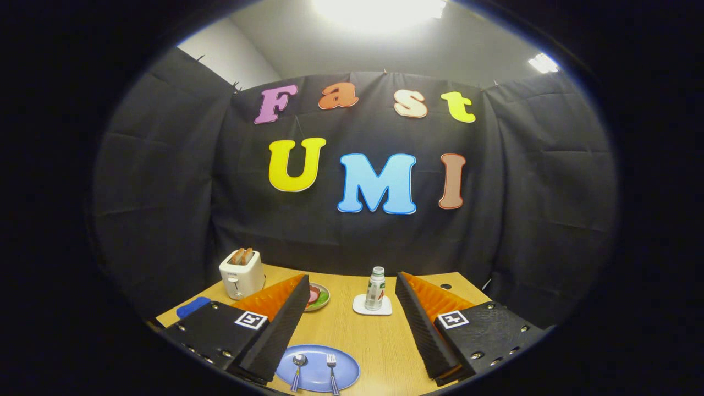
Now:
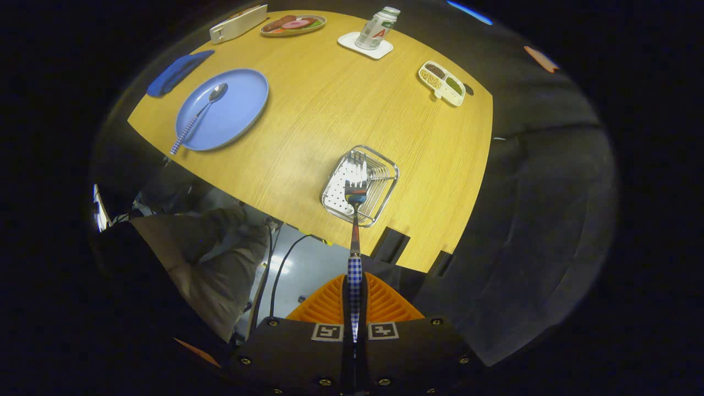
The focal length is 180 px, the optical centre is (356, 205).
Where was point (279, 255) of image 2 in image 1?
hidden
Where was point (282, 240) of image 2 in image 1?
hidden
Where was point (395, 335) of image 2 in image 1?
on the gripper
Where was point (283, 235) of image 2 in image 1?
hidden
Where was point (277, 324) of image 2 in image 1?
on the gripper
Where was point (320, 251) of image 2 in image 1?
hidden
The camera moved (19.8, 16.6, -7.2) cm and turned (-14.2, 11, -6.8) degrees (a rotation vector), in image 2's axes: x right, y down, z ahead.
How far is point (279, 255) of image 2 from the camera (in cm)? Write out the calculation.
In image 1: hidden, so can't triangulate
Depth by eye ≈ 97.8 cm
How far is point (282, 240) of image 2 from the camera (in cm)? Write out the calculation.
In image 1: hidden, so can't triangulate
Depth by eye ≈ 98.7 cm
